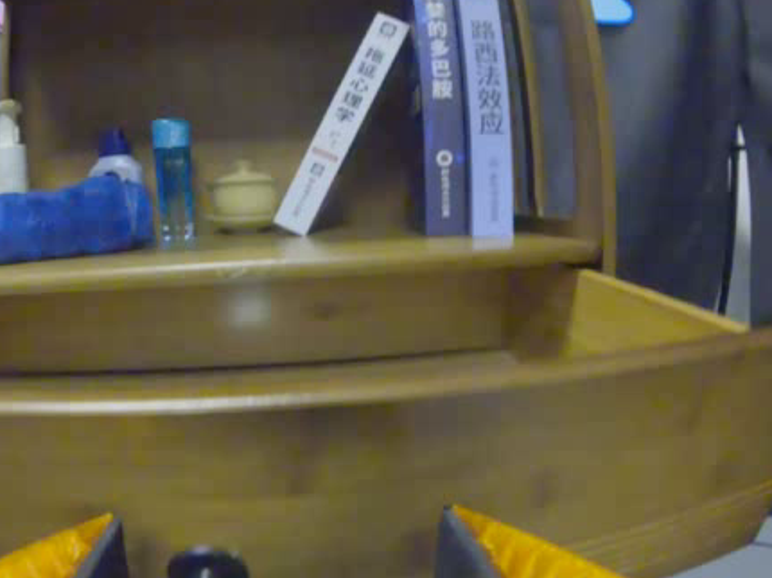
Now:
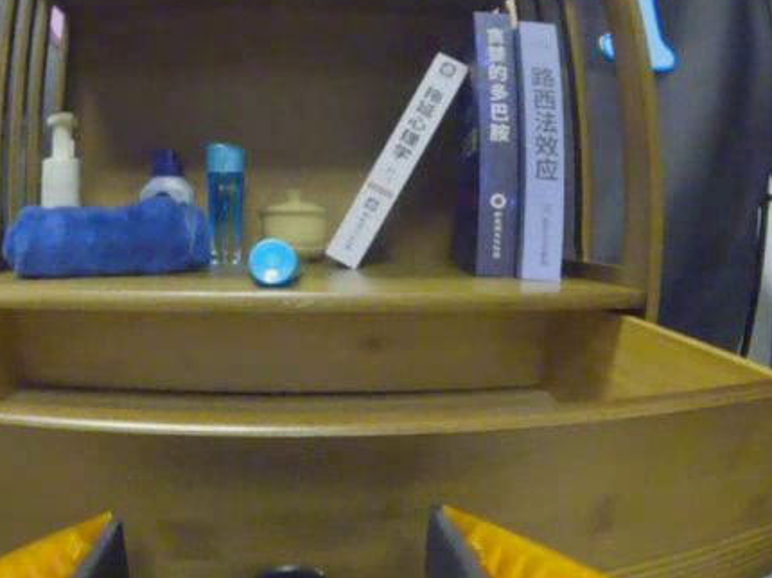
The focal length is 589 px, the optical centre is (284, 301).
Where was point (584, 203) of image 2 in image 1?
[535, 157]
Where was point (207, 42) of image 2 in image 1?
[147, 16]
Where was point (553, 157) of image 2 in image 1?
[498, 110]
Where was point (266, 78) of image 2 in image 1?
[208, 49]
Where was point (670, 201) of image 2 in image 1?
[628, 152]
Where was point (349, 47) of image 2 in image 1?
[290, 13]
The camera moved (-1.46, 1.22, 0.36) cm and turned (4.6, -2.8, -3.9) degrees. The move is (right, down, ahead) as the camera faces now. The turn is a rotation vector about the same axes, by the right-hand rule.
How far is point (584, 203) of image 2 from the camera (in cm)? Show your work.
Match in image 1: (535, 157)
Lens distortion: too large to triangulate
Depth: about 45.8 cm
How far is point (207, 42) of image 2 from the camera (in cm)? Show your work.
Match in image 1: (147, 16)
Lens distortion: too large to triangulate
Depth: about 65.7 cm
